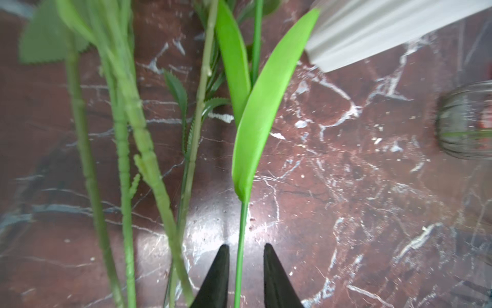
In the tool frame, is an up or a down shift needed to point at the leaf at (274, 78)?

You'd move up.

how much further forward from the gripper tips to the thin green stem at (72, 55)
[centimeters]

5.1 centimeters along the approach axis.

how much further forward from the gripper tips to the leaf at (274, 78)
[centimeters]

4.3 centimeters along the approach axis.

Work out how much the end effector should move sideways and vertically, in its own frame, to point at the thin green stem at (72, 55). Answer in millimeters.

Move 101 millimeters left and 91 millimeters up.

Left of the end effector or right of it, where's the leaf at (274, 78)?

Right.

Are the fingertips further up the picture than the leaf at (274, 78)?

No.

